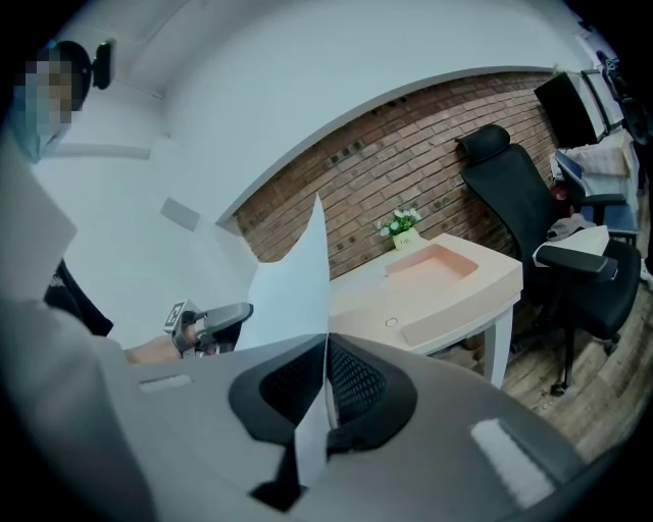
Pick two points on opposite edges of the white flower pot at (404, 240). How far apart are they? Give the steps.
Real size ≈ 11.8 cm
Edges: (395, 244), (419, 234)
Size in pixels = √((419 − 395)² + (244 − 234)²) = 26 px
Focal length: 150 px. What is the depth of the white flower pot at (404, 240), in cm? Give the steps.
Depth = focal length × real size / size in pixels = 150 × 11.8 / 26 = 68.1 cm
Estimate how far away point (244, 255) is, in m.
0.897
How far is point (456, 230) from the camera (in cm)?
67.9
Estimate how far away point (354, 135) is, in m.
0.655
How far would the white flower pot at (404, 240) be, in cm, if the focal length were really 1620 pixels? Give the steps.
Depth = focal length × real size / size in pixels = 1620 × 11.8 / 26 = 735.2 cm
